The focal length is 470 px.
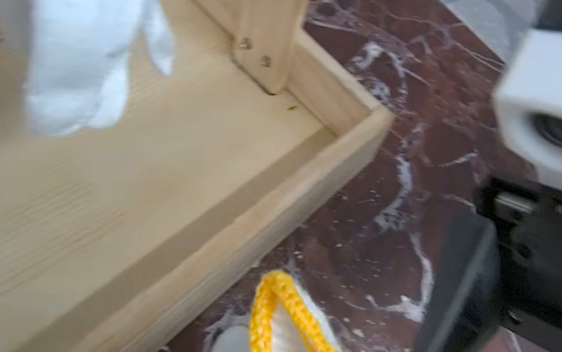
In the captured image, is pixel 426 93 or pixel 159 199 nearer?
pixel 159 199

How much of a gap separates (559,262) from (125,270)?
256 millimetres

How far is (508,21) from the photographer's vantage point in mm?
651

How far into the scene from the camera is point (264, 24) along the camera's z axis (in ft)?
1.34

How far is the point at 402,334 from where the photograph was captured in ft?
1.10

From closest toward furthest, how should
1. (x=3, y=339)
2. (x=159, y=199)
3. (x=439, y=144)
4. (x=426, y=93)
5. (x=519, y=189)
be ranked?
(x=519, y=189) → (x=3, y=339) → (x=159, y=199) → (x=439, y=144) → (x=426, y=93)

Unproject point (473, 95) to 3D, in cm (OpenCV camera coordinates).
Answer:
(22.8, -9.1, 53.9)

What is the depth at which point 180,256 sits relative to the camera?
1.085 feet

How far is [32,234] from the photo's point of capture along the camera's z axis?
12.59 inches

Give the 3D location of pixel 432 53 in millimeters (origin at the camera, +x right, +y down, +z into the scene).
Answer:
(182, -136, 562)

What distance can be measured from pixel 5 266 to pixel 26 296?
21mm

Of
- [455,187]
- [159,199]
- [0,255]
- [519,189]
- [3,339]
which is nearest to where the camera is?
[519,189]

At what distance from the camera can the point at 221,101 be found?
0.42 m

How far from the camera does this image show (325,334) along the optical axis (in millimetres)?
109

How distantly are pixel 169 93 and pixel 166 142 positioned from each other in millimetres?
46

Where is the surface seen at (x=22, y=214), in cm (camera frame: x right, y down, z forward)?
(-14.6, 2.5, 32.6)

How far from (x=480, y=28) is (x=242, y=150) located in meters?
0.47

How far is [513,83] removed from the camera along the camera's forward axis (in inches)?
4.49

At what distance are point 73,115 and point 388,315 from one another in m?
0.23

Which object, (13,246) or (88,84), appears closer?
(88,84)

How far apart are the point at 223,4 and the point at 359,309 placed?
27.3 centimetres

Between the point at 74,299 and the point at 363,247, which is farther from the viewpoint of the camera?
the point at 363,247

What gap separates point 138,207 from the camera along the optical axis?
0.35 metres
